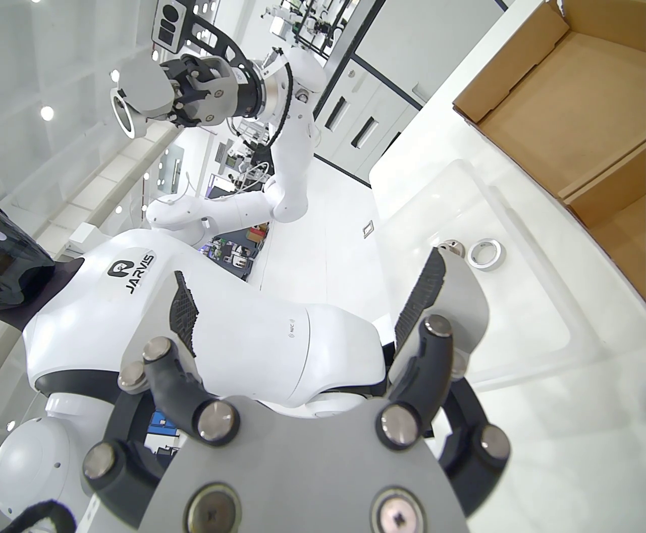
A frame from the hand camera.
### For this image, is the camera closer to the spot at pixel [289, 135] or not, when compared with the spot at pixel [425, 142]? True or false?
true

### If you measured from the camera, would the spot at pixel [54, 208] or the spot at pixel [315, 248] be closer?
The spot at pixel [315, 248] is nearer the lens.

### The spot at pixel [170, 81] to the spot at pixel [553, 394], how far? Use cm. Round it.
Estimated: 52 centimeters.

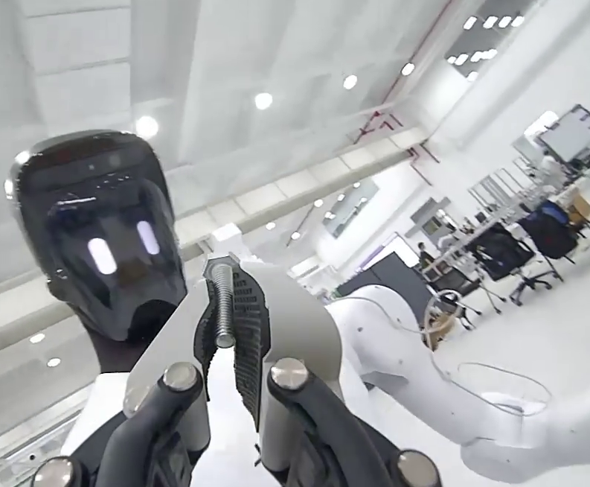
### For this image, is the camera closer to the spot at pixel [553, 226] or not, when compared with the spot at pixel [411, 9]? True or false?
true

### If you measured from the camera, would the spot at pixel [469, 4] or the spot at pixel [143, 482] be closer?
The spot at pixel [143, 482] is nearer the lens.

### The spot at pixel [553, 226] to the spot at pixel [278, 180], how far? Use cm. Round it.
Estimated: 456 centimeters.

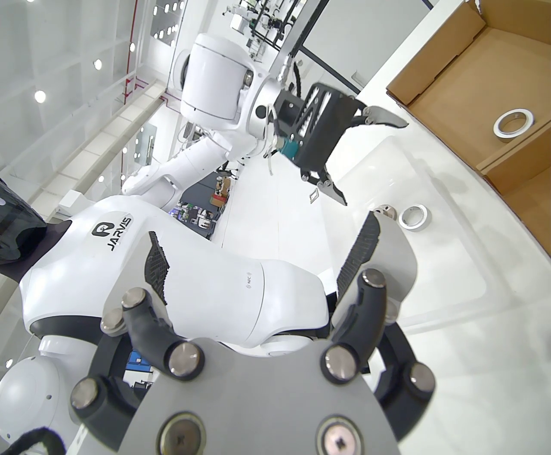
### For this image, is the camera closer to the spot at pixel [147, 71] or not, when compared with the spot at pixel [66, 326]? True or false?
false

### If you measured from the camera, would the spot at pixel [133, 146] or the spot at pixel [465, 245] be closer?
The spot at pixel [465, 245] is nearer the lens.

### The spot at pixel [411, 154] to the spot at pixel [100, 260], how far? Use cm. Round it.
Estimated: 61 centimeters.

